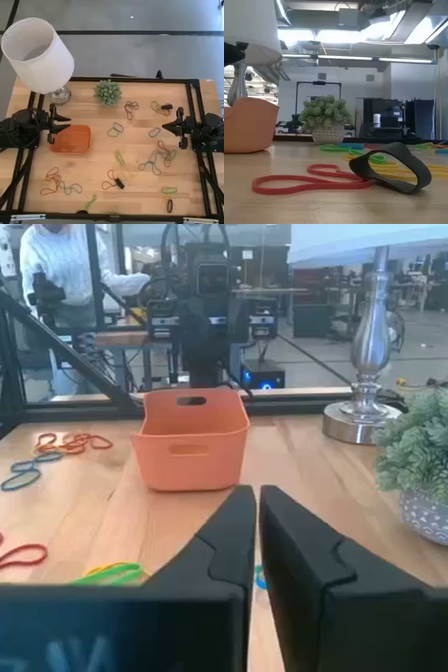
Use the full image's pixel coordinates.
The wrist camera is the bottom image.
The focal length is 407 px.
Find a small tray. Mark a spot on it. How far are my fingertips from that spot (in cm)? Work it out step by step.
Where the fingertips would meet: at (255, 517), depth ≈ 10.9 cm
Small tray: at (191, 442), depth ≈ 45.3 cm
Forward = object depth − fingertip depth = 45.3 − 10.9 = 34.4 cm
Right of the fingertips ≈ -3.9 cm
Down from the fingertips ≈ -2.5 cm
Straight-line distance = √(forward² + right² + down²) = √(34.4² + (-3.9)² + (-2.5)²) = 34.7 cm
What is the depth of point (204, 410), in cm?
64.6
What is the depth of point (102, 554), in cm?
38.8
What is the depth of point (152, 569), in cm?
36.6
